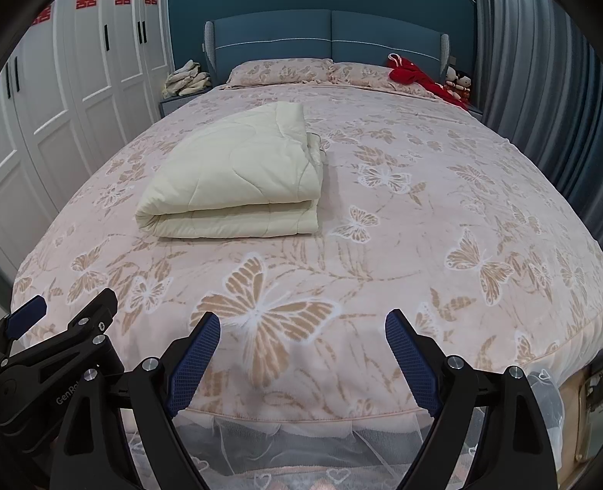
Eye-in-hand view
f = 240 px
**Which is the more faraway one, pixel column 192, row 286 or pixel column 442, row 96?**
Pixel column 442, row 96

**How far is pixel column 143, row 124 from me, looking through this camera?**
~1.38 m

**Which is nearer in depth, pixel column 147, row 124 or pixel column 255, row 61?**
Pixel column 255, row 61

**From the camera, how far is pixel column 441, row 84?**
~1.42 m

